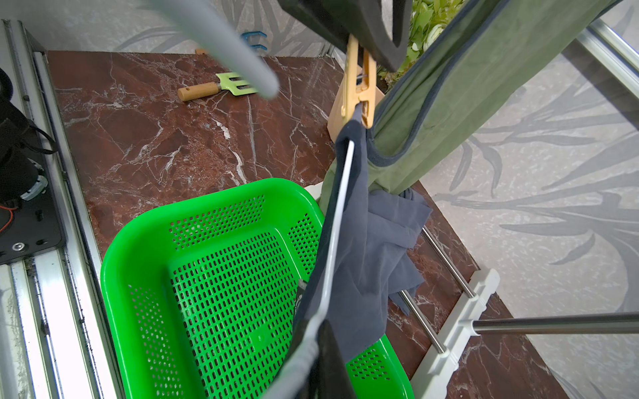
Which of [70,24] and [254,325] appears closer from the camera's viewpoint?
[254,325]

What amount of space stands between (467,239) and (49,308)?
0.828m

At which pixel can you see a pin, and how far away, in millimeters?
(357, 86), 151 millimeters

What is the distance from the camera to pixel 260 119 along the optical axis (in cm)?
52.1

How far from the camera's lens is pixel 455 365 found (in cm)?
39.4

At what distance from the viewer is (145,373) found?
0.674 ft

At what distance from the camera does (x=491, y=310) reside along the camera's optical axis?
0.547 metres

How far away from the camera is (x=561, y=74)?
41.6 cm

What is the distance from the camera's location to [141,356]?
21.0 cm

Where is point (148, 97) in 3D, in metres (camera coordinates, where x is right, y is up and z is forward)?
(-0.317, 0.188, 0.434)

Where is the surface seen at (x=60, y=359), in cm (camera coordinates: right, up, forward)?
(-28.3, -16.6, 25.2)

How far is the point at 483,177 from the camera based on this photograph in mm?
560

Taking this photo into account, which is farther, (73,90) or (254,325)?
(73,90)

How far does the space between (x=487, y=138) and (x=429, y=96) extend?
41.3 centimetres

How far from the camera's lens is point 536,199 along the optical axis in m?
0.494

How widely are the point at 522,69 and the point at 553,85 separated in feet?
0.653

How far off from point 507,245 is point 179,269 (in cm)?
72.3

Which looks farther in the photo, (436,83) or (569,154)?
(569,154)
